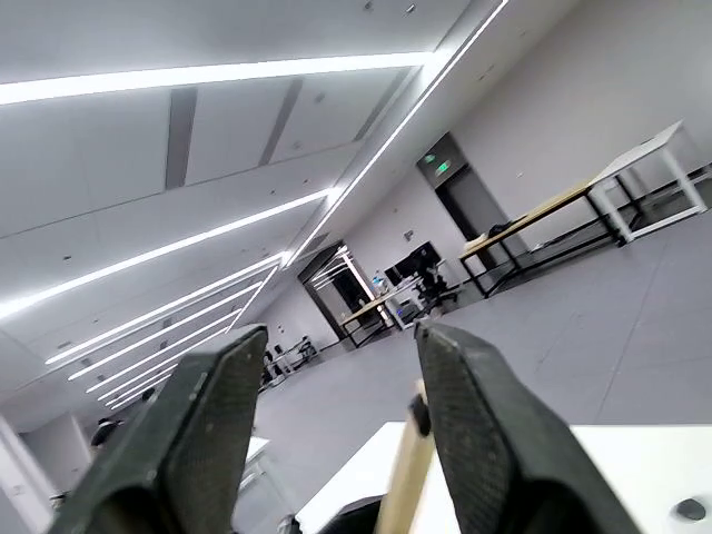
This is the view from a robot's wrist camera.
Prompt: Nearer to camera: point (523, 395), or point (244, 436)?
Response: point (523, 395)

Prompt: Where along the depth axis is point (206, 397), counting from the camera? Answer in cm. Just the number.
Response: 6

Prompt: If I'm looking through this camera, how far away is point (219, 371)? Answer in cm. Just the number.
Response: 7

Prompt: What's the z-distance of point (245, 367) from the camera? Answer in cm. Just the number.
Response: 8

